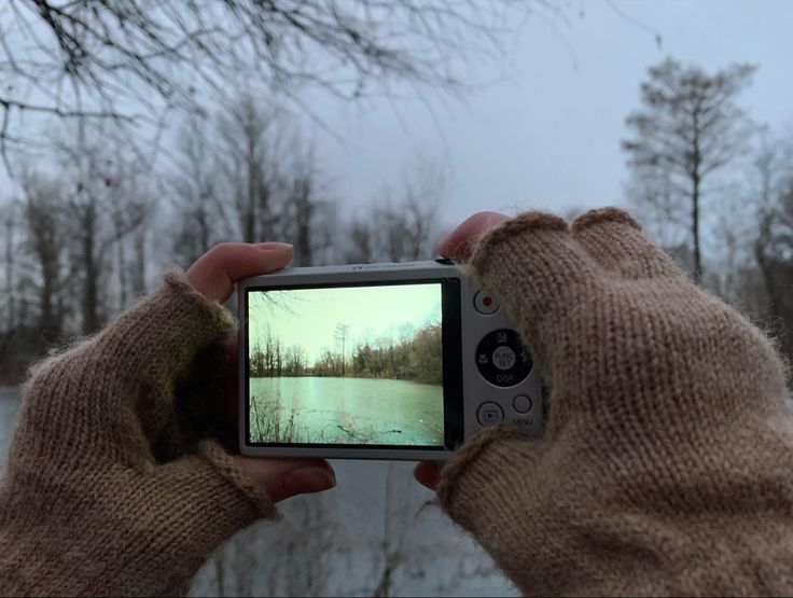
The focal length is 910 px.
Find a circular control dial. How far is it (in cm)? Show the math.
Location: (503, 358)
Edges: (489, 333), (517, 383)
Size in pixels = sqrt((517 - 489)^2 + (383 - 333)^2) = 57 px
Real size: about 1.7 cm
Depth = focal length * real size / size in pixels = 910 * 1.7 / 57 = 27.1 cm
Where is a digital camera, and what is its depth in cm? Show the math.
Location: (378, 363)
Edges: (240, 359), (533, 367)
Size in pixels = sqrt((533 - 240)^2 + (367 - 359)^2) = 293 px
Real size: about 8.9 cm
Depth = focal length * real size / size in pixels = 910 * 8.9 / 293 = 27.6 cm
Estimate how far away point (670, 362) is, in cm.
21.9
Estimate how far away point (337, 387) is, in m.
0.28
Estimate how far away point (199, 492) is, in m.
0.26
